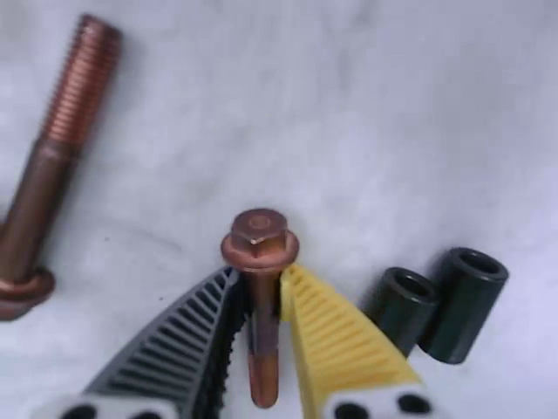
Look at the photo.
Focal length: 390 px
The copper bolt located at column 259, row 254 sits 10 centimeters from the camera.
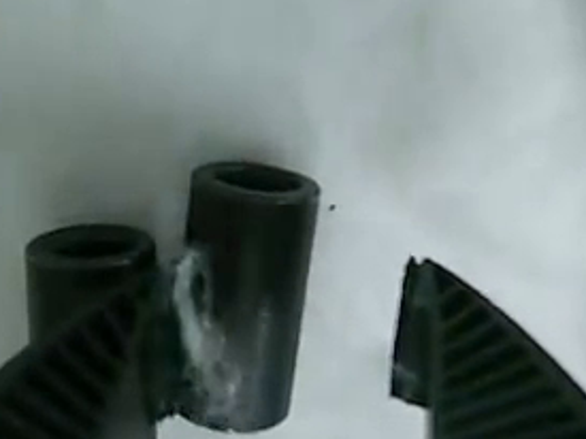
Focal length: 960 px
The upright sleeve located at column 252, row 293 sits 12 centimeters from the camera.
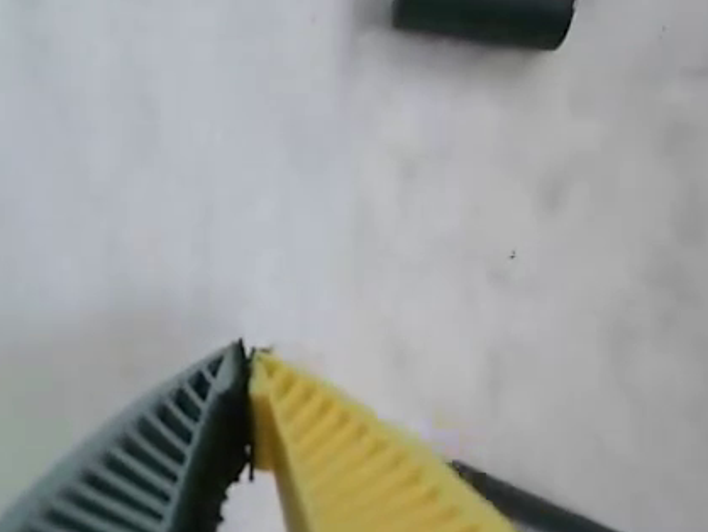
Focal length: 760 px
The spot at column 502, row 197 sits 15 centimeters from the camera.
